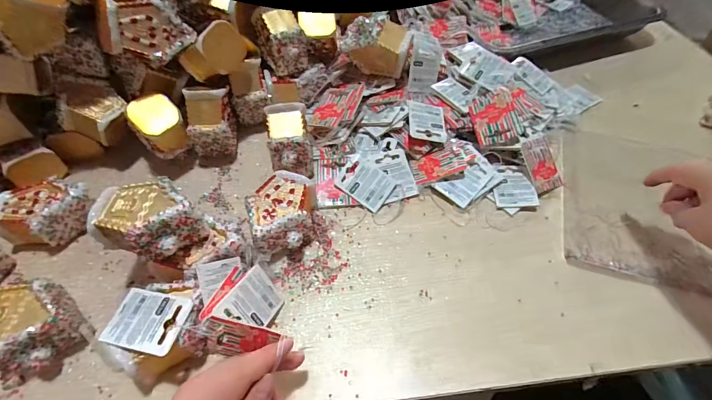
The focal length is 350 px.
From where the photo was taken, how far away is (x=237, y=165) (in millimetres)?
434

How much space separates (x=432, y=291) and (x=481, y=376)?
0.080 meters

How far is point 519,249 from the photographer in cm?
36.4

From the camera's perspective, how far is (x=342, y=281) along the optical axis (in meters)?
0.344

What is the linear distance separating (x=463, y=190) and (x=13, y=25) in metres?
0.467

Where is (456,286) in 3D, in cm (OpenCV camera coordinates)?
(9.6, 8.3, 34.0)

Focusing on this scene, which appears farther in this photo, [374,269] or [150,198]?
[374,269]

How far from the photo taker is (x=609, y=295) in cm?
33.6

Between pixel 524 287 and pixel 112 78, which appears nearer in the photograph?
pixel 524 287

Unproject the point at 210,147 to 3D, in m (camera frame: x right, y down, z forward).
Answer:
(-0.176, -0.064, 0.423)

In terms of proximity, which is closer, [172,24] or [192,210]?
[192,210]

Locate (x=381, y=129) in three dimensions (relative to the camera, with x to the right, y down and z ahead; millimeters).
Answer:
(31, -86, 429)

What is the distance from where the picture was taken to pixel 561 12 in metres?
0.657

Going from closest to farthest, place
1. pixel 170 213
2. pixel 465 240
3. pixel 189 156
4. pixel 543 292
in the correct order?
pixel 170 213
pixel 543 292
pixel 465 240
pixel 189 156

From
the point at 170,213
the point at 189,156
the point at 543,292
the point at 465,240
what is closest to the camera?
the point at 170,213

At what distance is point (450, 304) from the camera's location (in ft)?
1.084

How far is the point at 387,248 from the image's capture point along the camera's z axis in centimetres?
36.6

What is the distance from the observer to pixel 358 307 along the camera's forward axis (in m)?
0.329

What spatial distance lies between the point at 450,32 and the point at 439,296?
38.5cm

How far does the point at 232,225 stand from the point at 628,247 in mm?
396

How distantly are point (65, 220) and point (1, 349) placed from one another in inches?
5.22

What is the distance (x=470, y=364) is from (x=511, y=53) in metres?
0.427

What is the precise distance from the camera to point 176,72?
0.411m
